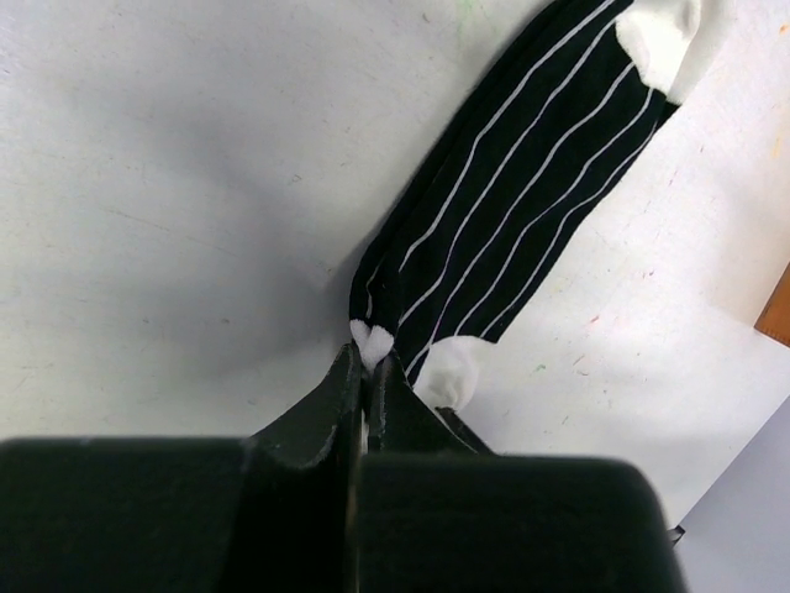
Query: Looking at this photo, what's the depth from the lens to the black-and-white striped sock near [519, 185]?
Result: 169 millimeters
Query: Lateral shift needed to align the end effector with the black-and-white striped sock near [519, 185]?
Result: 49 millimeters right
